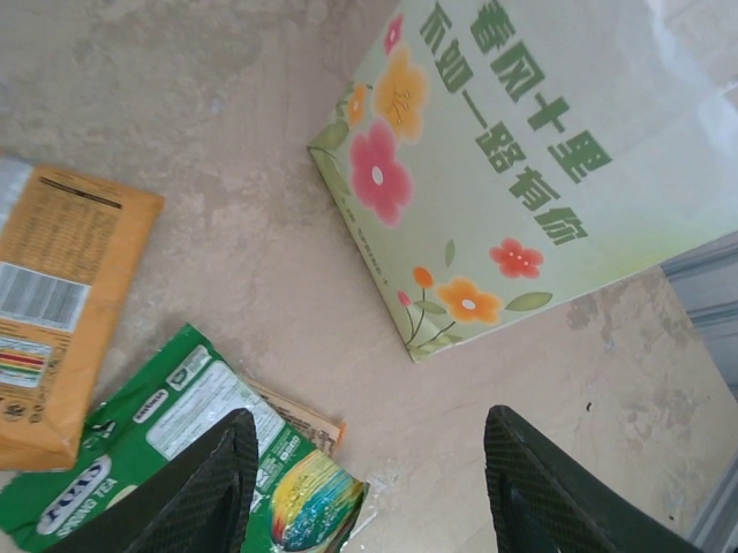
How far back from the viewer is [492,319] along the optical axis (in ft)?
0.949

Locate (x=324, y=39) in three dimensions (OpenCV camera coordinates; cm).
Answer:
(-3.9, -23.1, 44.1)

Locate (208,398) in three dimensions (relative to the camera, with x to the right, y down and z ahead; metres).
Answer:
(-0.091, 0.073, 0.262)

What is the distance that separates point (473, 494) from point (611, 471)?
0.565 feet

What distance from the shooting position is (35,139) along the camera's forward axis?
0.961 feet

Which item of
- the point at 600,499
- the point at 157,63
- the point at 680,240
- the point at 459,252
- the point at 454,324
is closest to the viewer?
the point at 600,499

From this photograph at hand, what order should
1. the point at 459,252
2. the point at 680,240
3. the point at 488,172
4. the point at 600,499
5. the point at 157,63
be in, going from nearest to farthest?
the point at 600,499
the point at 680,240
the point at 488,172
the point at 459,252
the point at 157,63

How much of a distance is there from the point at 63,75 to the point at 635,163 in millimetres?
362

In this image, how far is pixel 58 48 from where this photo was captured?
0.319 metres

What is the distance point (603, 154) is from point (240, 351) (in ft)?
0.807

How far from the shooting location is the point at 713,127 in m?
0.156

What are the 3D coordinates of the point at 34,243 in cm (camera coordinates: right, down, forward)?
(-18.6, -1.7, 25.1)

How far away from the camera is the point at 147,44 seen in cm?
35.2

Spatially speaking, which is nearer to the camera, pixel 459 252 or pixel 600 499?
pixel 600 499

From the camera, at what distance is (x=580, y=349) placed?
468 millimetres

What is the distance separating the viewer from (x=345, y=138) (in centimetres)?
32.0

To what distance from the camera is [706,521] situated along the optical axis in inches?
18.62

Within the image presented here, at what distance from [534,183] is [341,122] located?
158mm

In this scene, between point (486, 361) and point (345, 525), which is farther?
point (486, 361)

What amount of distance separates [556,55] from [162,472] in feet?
0.628

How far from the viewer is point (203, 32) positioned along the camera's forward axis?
379mm

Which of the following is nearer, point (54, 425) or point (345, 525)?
point (54, 425)

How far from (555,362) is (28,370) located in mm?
424
